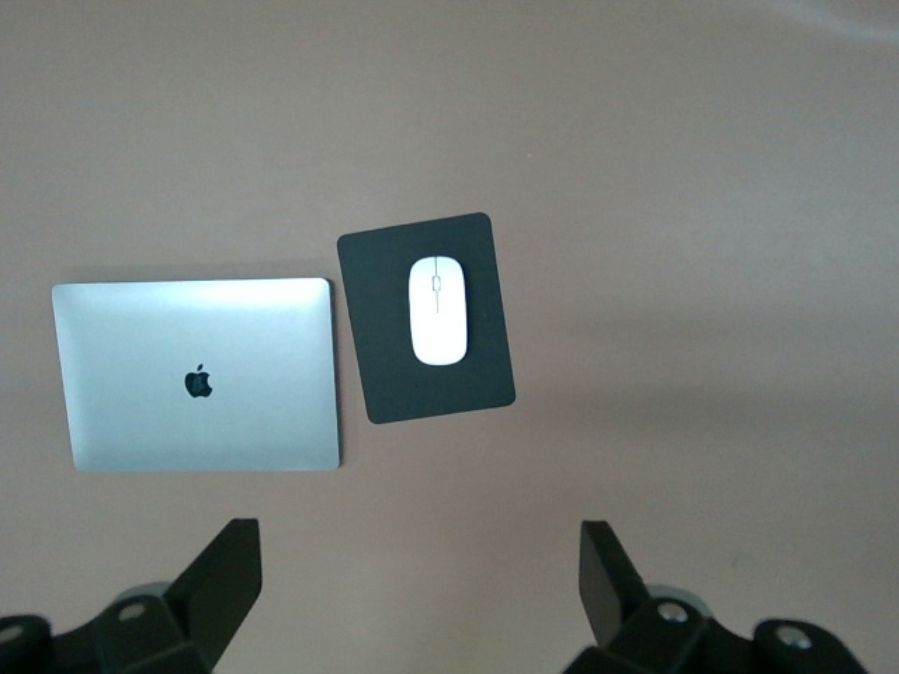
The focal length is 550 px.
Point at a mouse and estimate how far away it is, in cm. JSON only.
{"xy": [438, 316], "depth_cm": 56.2}
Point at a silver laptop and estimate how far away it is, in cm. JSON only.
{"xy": [191, 375], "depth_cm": 58.8}
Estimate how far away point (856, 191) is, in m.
0.560
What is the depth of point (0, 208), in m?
0.576
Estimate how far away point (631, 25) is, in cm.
54.2
